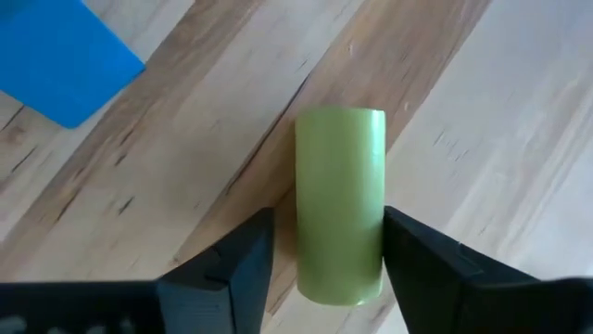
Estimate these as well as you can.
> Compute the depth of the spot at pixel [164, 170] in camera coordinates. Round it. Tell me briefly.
Maybe 10 centimetres.
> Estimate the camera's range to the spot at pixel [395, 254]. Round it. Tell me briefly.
9 centimetres or so.
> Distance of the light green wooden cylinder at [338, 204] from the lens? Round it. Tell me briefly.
9 centimetres from the camera.
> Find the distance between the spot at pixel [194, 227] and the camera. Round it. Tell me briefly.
Close to 10 centimetres.
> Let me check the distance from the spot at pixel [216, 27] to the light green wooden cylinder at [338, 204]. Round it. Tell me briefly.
Around 7 centimetres.
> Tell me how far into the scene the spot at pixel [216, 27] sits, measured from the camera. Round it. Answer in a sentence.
It's 10 centimetres away.
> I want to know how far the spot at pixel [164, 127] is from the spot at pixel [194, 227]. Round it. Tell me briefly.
Estimated: 4 centimetres.
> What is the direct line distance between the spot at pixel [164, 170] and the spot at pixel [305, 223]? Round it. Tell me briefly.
Best guess: 5 centimetres.
